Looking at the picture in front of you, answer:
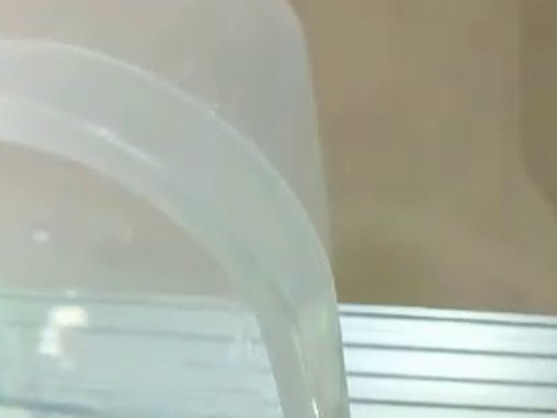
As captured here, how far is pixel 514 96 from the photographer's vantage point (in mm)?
289

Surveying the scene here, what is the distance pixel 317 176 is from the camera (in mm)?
317

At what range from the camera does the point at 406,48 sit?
286 mm

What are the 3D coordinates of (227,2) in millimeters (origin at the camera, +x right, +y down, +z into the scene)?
(-21, -83, 284)

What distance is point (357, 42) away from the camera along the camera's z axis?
0.288 meters

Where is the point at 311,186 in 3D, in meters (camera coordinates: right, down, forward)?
(0.014, -0.010, 0.317)

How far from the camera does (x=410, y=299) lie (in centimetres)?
34.6

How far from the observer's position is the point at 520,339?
1.246ft

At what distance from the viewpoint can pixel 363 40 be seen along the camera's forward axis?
0.941 feet

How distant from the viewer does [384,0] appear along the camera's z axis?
0.277 metres

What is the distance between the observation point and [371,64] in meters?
0.291

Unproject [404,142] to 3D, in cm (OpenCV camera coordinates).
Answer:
(5.4, -2.9, 30.6)
